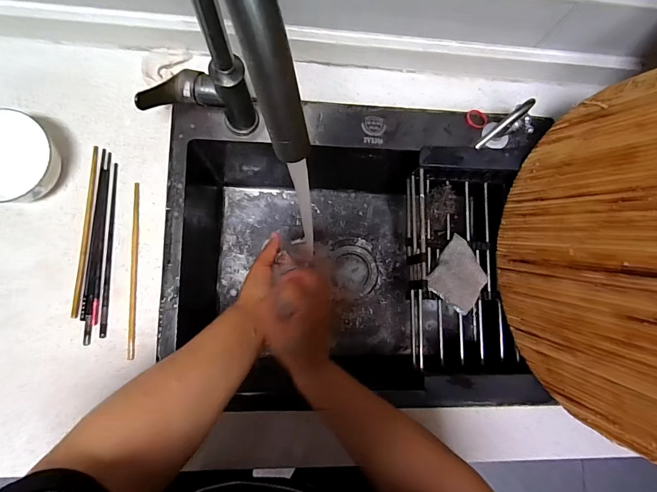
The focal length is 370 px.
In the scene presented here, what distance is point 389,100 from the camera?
570 mm

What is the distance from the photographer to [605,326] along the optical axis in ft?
1.47

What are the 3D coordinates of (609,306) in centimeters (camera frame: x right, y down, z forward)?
(34.1, 7.4, 44.4)

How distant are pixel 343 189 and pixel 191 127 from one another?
1.055 ft

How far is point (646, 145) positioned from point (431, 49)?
0.30 m

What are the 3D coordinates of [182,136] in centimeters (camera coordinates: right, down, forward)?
(-21.0, -15.8, 52.9)

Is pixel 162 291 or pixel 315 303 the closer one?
pixel 315 303

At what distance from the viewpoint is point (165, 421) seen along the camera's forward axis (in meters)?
0.31

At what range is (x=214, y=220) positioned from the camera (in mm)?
712

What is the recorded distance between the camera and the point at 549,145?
529 millimetres

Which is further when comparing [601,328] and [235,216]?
[235,216]

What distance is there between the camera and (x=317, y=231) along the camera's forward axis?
75.8cm

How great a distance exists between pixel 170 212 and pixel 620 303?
1.912 ft

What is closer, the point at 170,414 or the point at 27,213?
the point at 170,414

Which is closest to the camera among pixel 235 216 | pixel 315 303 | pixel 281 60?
pixel 281 60

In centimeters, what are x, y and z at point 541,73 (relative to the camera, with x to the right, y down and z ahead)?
(33.6, -27.3, 58.3)

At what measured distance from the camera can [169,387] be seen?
0.32 metres

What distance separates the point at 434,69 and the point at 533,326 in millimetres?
429

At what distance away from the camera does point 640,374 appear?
40.6 cm

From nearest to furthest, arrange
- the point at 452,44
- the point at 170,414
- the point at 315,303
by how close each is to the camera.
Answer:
the point at 170,414
the point at 315,303
the point at 452,44

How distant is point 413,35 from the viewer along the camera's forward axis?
1.843ft

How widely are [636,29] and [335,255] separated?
569mm

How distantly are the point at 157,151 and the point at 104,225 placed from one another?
0.414 ft
